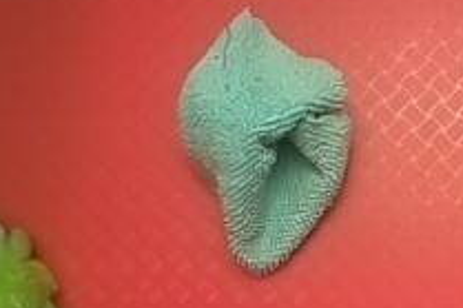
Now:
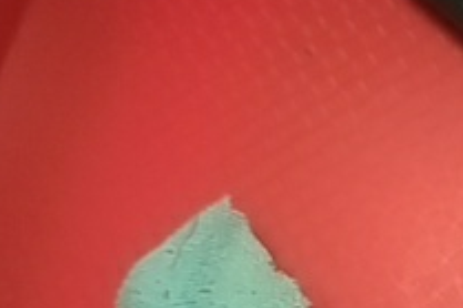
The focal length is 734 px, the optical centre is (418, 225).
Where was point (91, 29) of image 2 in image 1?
out of view
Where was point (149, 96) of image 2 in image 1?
out of view
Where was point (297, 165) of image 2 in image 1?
out of view
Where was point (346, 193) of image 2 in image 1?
out of view
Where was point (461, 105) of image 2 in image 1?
out of view
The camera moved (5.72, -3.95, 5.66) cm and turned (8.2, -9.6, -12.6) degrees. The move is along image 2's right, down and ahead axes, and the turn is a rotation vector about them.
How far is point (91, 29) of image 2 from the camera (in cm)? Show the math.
Match in image 1: out of view, so can't triangulate
Depth by eye ≈ 28.7 cm
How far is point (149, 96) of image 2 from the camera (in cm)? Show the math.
Match in image 1: out of view, so can't triangulate
Depth by eye ≈ 27.5 cm
